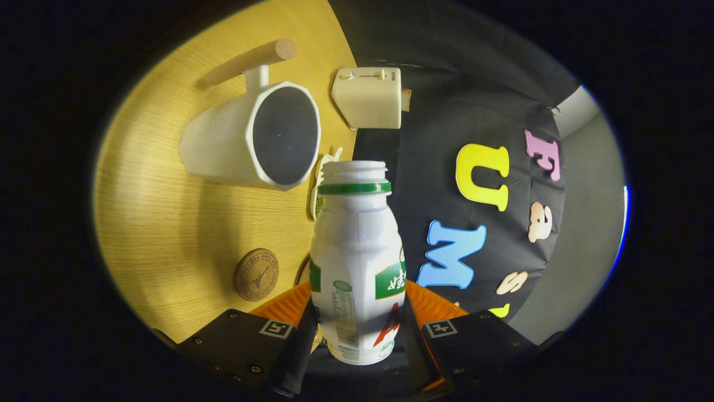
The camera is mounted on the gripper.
Question: What's the depth to point (464, 248), in cm? Roughly is fine. Number only.
Answer: 72

Question: What's the depth to the cup near (251, 137), in cm? Roughly is fine. Number only.
Answer: 7

Question: What's the depth to the bottle near (357, 262), in cm? Roughly is fine. Number only.
Answer: 8

